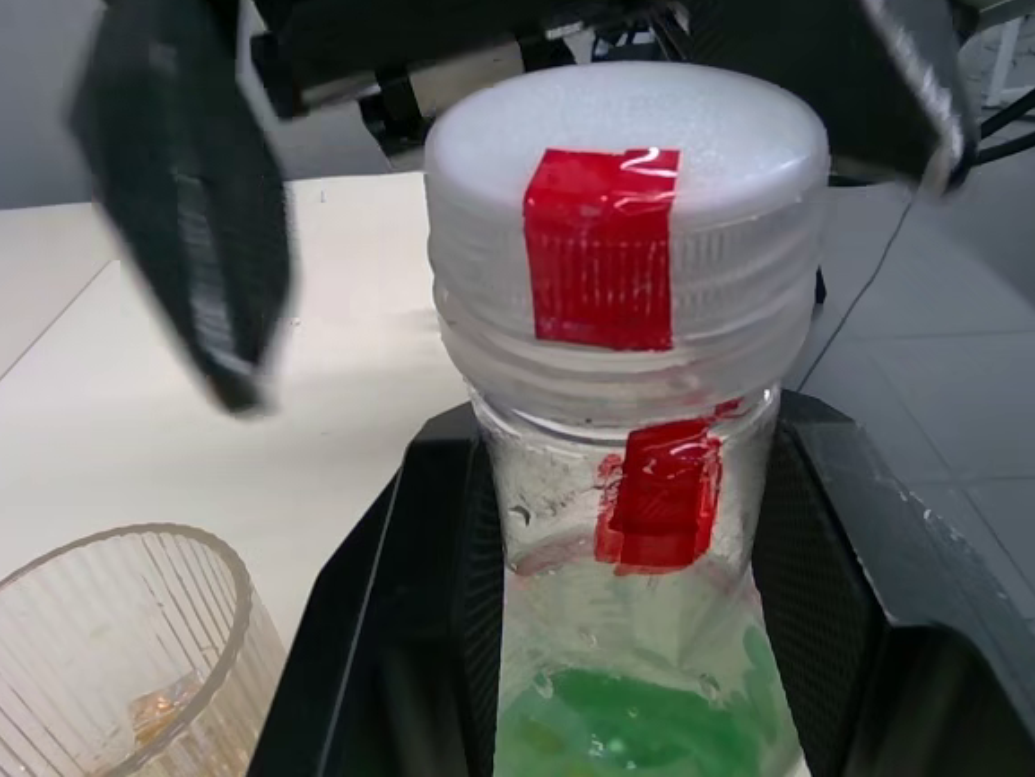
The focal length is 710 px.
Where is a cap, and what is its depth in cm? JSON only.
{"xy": [626, 221], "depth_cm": 5.4}
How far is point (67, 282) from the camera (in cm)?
48.9
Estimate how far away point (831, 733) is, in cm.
6.3
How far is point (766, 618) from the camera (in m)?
0.08
